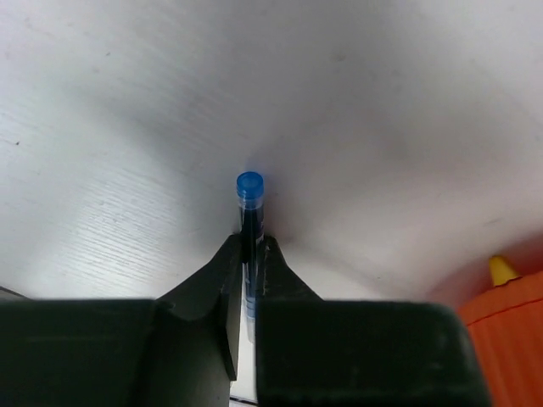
measured depth of point (245,162) - 11cm
range to the blue pen at (250,199) - 12cm
distance from camera to point (352,185) - 12cm
camera-to-point (159,126) distance - 10cm
point (456,221) z distance from camera - 13cm
range offset point (187,197) behind point (175,109) - 3cm
